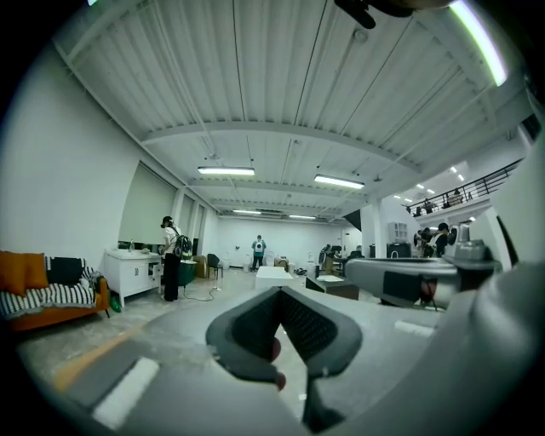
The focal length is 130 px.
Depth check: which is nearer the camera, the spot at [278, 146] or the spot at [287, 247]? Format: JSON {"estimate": "spot at [278, 146]"}
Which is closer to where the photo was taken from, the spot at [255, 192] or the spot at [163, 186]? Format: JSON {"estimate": "spot at [163, 186]"}
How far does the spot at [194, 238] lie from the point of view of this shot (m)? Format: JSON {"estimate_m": 4.44}
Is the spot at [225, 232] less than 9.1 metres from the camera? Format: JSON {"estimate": true}
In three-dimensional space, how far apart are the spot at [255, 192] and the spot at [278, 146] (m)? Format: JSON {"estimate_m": 2.18}
